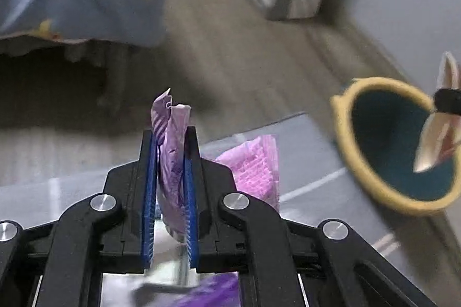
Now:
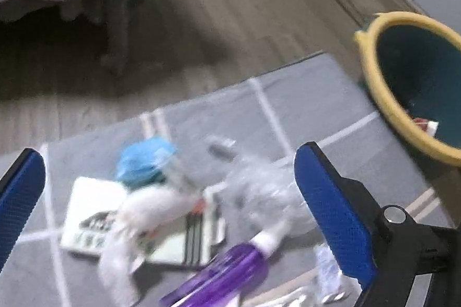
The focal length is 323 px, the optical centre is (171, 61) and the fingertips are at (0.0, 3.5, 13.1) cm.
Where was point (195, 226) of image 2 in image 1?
[185, 256]
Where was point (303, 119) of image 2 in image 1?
[280, 171]
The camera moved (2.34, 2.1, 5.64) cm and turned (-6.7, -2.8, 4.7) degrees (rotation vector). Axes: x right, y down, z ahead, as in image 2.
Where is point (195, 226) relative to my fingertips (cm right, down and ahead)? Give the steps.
Match in image 1: (185, 256)
Lens distortion: too large to triangulate
Depth ≈ 24.8 cm
Right of the camera ≈ 2.0 cm
Down from the camera ≈ 14.0 cm
Offset = (right, down, depth) − fingertips = (2.0, 14.0, 24.8) − (0.0, 3.5, 13.1) = (2.0, 10.5, 11.7) cm
If I closed now, would that point be between the fingertips? no
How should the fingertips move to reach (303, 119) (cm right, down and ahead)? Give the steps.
Match in image 1: (280, 171)
Lens distortion: too large to triangulate
Depth ≈ 33.2 cm
Right of the camera ≈ 14.6 cm
Down from the camera ≈ 6.5 cm
Offset = (right, down, depth) − fingertips = (14.6, 6.5, 33.2) − (0.0, 3.5, 13.1) = (14.6, 3.0, 20.1) cm
If I closed now, would that point be between the fingertips? no
